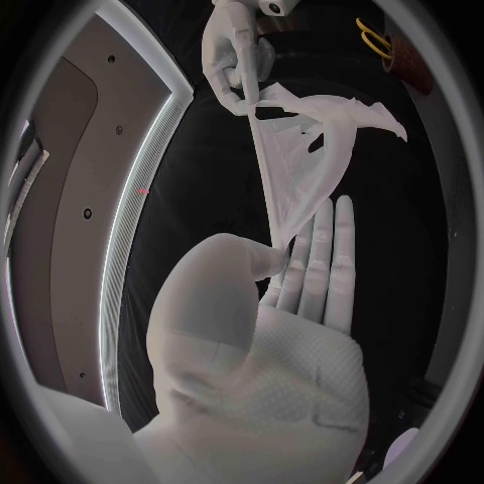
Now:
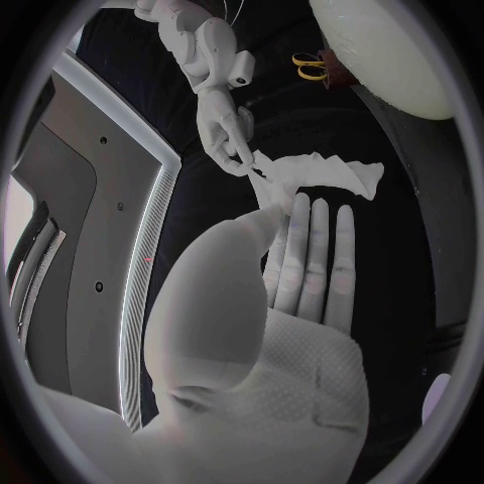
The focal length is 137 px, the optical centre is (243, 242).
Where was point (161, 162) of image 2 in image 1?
[171, 91]
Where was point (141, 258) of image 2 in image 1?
[135, 188]
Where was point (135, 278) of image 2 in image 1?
[126, 209]
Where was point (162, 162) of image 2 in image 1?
[172, 91]
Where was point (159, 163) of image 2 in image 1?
[169, 92]
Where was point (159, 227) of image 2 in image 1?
[158, 159]
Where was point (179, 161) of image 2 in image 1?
[192, 94]
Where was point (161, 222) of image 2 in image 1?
[161, 154]
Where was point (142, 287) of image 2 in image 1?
[132, 219]
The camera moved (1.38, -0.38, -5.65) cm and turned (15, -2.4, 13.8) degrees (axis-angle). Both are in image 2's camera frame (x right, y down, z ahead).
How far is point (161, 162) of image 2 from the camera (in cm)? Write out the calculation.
Same point in image 1: (171, 91)
Lens distortion: too large to triangulate
Depth ≈ 123.2 cm
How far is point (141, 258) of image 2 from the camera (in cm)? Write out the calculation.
Same point in image 1: (135, 188)
Lens distortion: too large to triangulate
Depth ≈ 113.2 cm
